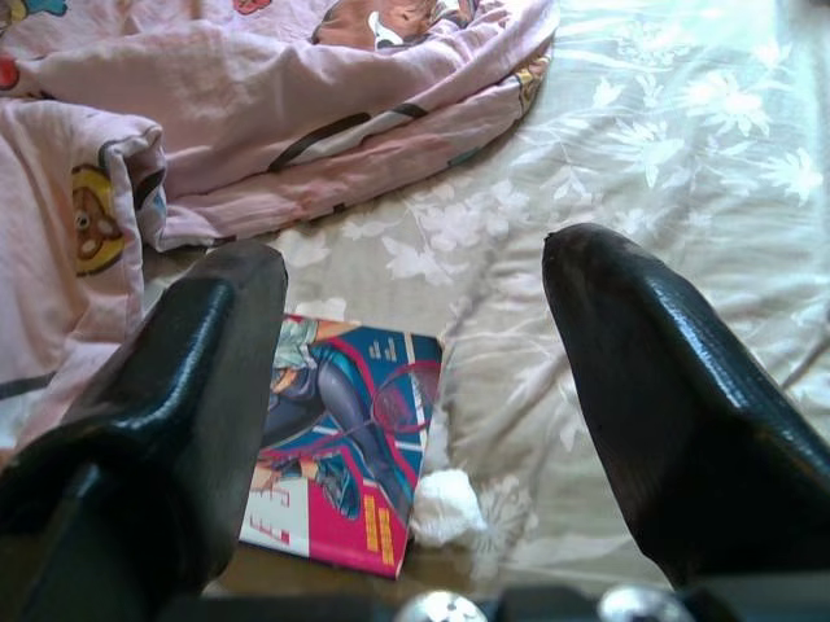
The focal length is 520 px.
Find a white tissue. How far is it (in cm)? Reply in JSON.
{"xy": [445, 511], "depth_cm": 29.0}
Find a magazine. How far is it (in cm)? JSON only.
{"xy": [353, 385], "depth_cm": 34.8}
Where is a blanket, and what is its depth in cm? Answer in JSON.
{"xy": [171, 123], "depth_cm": 41.2}
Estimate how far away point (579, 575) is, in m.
0.299
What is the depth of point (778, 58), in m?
0.544
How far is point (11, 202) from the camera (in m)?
0.379
